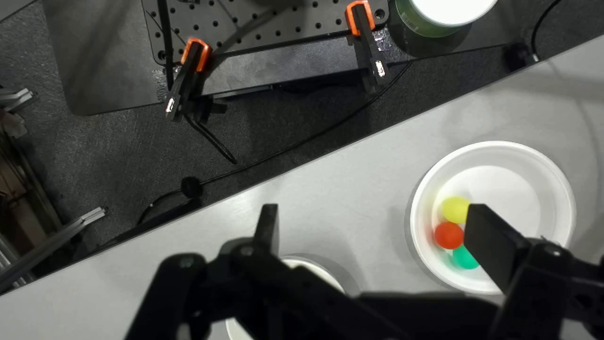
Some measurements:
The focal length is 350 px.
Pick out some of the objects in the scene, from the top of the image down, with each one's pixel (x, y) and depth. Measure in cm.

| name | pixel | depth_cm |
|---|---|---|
| orange black clamp | [359, 17] | 47.6 |
| perforated metal plate | [230, 26] | 50.8 |
| orange black clamp | [195, 59] | 49.5 |
| white bowl | [521, 184] | 50.1 |
| red ball | [448, 235] | 48.4 |

